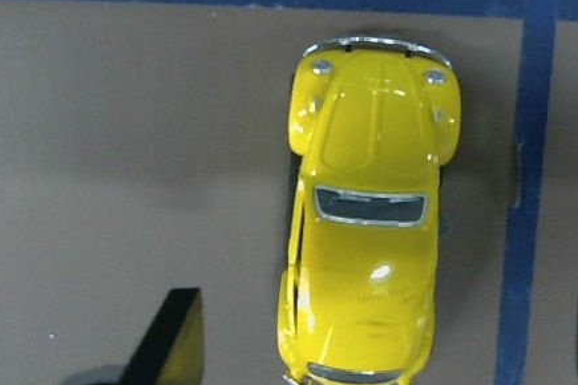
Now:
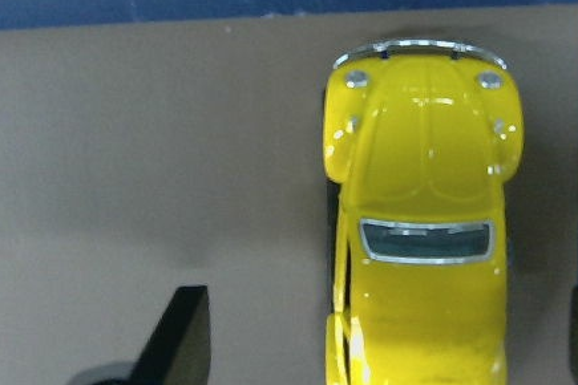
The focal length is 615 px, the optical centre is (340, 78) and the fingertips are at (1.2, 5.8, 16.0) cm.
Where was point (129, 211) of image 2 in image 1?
[115, 165]
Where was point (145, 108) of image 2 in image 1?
[137, 78]
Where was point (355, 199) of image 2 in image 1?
[311, 169]
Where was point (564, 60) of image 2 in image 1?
[503, 65]
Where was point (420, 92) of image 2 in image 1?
[375, 82]
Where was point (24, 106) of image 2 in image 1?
[27, 68]
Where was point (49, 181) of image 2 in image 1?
[46, 136]
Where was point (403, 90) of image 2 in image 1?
[360, 80]
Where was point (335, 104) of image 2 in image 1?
[302, 86]
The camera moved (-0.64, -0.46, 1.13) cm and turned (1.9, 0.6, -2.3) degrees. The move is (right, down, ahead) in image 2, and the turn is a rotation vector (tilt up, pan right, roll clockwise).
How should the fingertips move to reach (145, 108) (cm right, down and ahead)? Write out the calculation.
In image 1: (137, 78)
Lens distortion: small
With the camera's turn undone = (137, 78) rotated by (-1.9, -0.6, 2.3) degrees = (130, 90)
Disparity in y = 90 - 108 = -18 px
Pixels from centre = 90 - 78 = 12 px
Depth = (focal length × move down - pixels from centre × move ahead) / disparity = (615 × (-0.46) - 12 × 1.13) / (-18) = (-282.9 - 13.56) / (-18) = -296.46 / (-18) = 16.5 cm
Right of the camera = (x - centre x) × depth / focal length = (145 - 340) × 16.5 / 615 = -5.2 cm
Down from the camera = (y - centre y) × depth / focal length = (108 - 78) × 16.5 / 615 = 0.8 cm
Offset = (right, down, depth) - fingertips = (-5.2, 0.8, 16.5) - (1.2, 5.8, 16.0) = (-6.4, -5.0, 0.5) cm
Would the fingertips close on that exact spot? no
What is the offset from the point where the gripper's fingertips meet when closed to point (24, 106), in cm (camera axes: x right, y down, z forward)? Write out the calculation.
In image 1: (27, 68)
Lens distortion: too large to triangulate
Estimated depth ≈ 17.0 cm
Right of the camera = (x - centre x) × depth / focal length = (24 - 340) × 17.0 / 615 = -8.7 cm
Down from the camera = (y - centre y) × depth / focal length = (106 - 78) × 17.0 / 615 = 0.8 cm
Offset = (right, down, depth) - fingertips = (-8.7, 0.8, 17.0) - (1.2, 5.8, 16.0) = (-9.9, -5.0, 1.0) cm
Would the fingertips close on that exact spot? no
